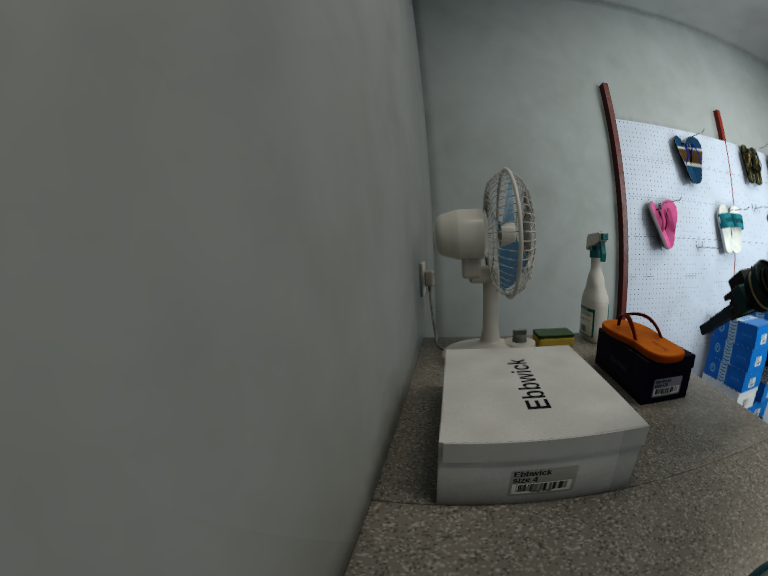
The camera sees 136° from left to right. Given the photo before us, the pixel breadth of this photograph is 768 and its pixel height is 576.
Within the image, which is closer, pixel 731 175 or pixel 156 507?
pixel 156 507

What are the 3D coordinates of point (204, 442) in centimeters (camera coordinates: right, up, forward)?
(-5.9, -5.1, 8.7)

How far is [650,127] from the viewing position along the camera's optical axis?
113.4 centimetres

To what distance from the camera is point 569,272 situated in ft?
4.557

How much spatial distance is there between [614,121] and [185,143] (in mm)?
1809

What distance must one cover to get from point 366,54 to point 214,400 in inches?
14.88

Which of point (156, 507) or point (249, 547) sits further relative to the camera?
point (249, 547)

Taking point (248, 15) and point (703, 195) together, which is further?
point (703, 195)

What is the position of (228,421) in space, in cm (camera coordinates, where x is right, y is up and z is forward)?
(-5.6, -4.8, 10.1)

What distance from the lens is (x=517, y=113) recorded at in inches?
52.35

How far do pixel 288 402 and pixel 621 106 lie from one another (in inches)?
76.56

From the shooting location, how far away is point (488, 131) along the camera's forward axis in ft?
4.510

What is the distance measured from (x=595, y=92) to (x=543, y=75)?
0.297 meters

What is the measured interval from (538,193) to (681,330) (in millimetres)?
1133

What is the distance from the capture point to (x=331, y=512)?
0.184 metres

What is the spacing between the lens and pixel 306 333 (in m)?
0.171

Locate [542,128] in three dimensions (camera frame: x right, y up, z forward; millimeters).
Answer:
(770, 775, 1315)

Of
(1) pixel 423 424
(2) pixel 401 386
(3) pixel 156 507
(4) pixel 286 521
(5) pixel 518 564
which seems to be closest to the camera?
(3) pixel 156 507

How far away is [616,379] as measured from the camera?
18.19 inches

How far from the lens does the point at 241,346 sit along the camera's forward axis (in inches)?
4.47

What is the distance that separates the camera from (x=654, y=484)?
213 mm

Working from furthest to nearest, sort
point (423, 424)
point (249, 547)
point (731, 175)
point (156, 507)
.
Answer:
point (731, 175)
point (423, 424)
point (249, 547)
point (156, 507)

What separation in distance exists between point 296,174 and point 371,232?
16.4cm
